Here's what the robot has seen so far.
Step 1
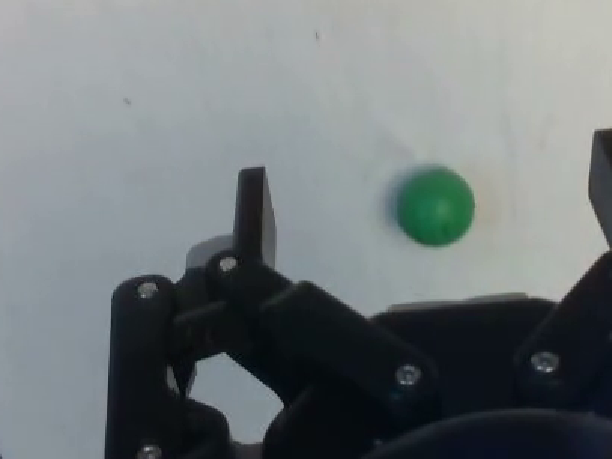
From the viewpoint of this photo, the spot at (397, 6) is 47.7 cm away.
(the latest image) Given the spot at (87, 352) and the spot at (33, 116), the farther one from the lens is the spot at (87, 352).
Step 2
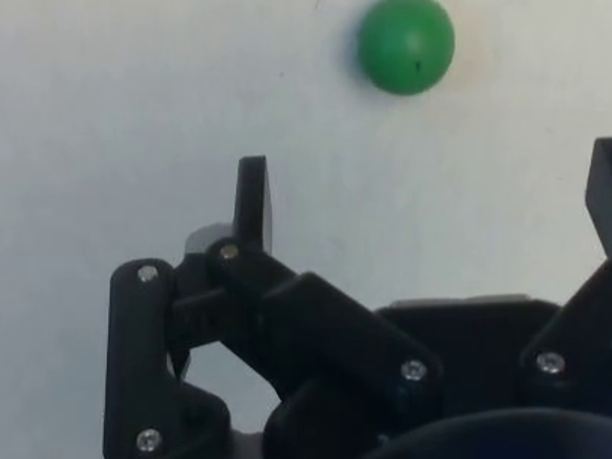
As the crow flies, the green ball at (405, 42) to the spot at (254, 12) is 7.8 cm.
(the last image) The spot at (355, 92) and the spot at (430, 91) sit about 3.6 cm from each other.
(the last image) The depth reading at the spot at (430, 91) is 44.7 cm.
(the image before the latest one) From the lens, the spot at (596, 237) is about 53.6 cm away.
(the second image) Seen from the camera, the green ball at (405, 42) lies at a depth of 39.7 cm.
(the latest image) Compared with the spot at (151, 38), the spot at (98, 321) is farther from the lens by 9.0 cm.
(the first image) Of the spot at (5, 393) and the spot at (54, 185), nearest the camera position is the spot at (54, 185).
